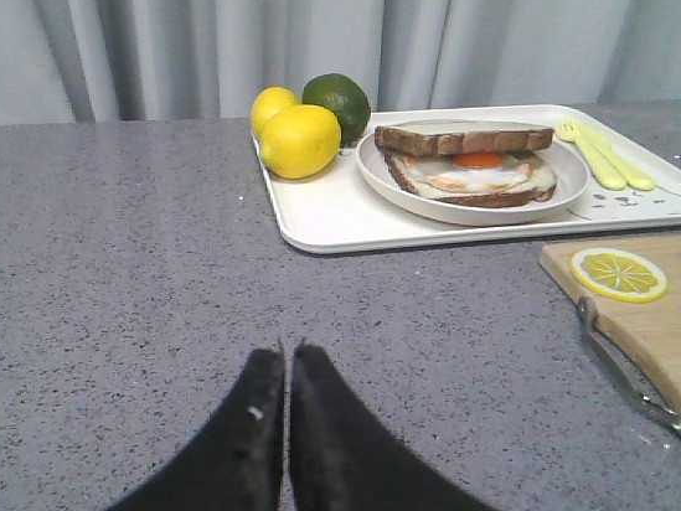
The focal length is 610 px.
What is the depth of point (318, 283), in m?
0.43
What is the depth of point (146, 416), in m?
0.33
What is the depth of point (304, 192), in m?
0.54
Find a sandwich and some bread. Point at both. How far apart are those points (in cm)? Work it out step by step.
Sandwich: pixel (459, 161), depth ≈ 52.6 cm
Bread: pixel (431, 137), depth ≈ 49.3 cm
Gap across the image ≈ 3.6 cm
Depth gap = 52.6 - 49.3 = 3.3 cm
Total distance = sqrt(gap across the image^2 + depth gap^2) = sqrt(3.6^2 + 3.3^2) = 4.9 cm
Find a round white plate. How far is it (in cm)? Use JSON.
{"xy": [572, 170], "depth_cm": 54.5}
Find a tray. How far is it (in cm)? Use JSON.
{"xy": [329, 213], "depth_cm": 51.2}
